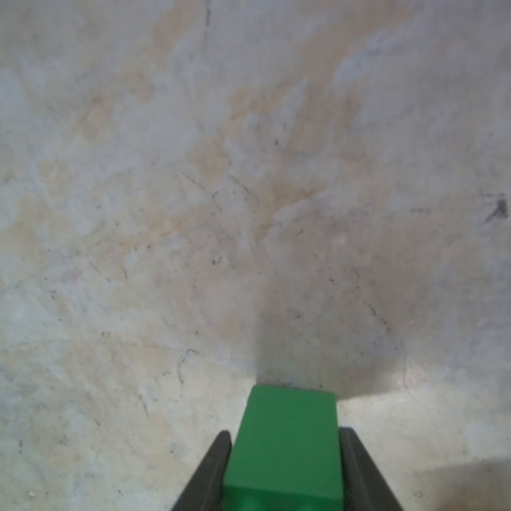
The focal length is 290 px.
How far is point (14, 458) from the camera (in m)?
0.154
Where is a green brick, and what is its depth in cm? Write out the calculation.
Location: (283, 471)
Edges: (233, 448), (339, 448)
Size in pixels = 339 − 233 = 106 px
Physical size ≈ 3.0 cm
Distance = focal length × physical size / size in pixels = 290 × 3.0 / 106 = 8.2 cm
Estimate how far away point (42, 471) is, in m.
0.152
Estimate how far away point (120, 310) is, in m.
0.114
